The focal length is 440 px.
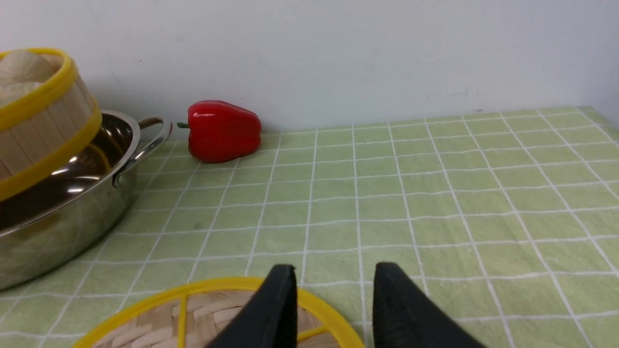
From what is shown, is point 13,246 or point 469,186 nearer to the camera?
point 13,246

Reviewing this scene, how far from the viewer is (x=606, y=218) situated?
32.8cm

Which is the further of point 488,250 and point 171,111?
point 171,111

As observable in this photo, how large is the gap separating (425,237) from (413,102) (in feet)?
0.722

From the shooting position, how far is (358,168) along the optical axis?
1.427 feet

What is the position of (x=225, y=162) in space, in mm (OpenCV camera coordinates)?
(-94, -19, 487)

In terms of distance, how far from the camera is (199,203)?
0.417 m

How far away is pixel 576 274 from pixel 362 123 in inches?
11.65

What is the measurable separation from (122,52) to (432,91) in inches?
13.95

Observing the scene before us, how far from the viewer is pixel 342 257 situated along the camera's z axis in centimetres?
32.8

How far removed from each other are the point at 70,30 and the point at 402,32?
1.188 ft

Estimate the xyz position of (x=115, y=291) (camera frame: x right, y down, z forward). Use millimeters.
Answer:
(-144, 83, 327)

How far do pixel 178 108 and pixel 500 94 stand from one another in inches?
14.93

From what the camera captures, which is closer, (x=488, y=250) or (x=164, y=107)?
(x=488, y=250)

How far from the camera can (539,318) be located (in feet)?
0.858

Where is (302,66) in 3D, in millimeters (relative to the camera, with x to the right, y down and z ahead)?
(-8, -125, 489)

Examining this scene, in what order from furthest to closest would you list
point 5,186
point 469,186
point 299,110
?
point 299,110
point 469,186
point 5,186

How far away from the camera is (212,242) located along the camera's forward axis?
0.364m

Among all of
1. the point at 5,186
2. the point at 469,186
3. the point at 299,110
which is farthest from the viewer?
the point at 299,110

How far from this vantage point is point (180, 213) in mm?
406

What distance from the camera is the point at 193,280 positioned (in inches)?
12.79

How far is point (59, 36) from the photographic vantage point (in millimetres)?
492

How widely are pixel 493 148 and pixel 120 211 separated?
354 millimetres
